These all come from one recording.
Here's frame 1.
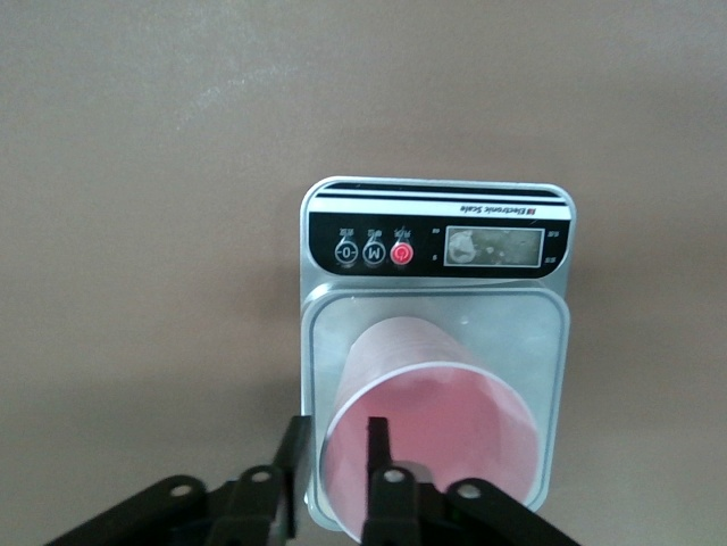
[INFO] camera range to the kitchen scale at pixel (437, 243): 0.229 m
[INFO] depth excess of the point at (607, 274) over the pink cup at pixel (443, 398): 0.036 m
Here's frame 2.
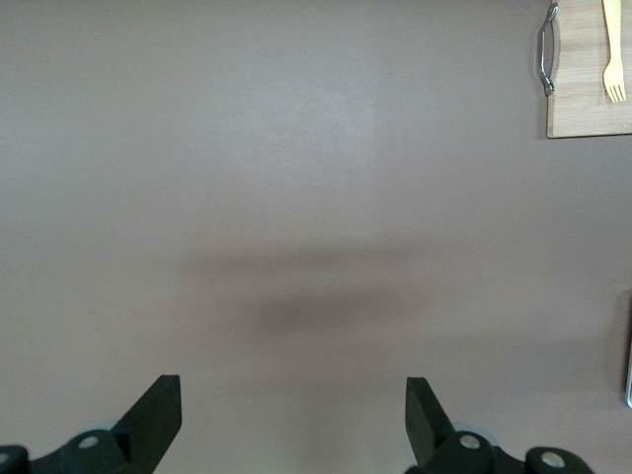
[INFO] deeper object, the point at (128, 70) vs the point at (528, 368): the point at (528, 368)
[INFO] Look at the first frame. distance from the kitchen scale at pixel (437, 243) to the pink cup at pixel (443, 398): 0.083 m
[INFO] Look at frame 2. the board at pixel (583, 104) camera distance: 0.548 m
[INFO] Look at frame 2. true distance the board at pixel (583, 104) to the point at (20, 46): 0.805 m
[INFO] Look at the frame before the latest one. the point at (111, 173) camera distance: 0.234 m
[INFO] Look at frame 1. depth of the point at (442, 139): 0.246 m
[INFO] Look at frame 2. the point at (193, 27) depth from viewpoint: 0.532 m
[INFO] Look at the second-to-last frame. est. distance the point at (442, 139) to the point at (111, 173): 0.181 m
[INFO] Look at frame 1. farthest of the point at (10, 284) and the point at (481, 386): the point at (10, 284)
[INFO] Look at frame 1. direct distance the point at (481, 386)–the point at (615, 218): 0.140 m
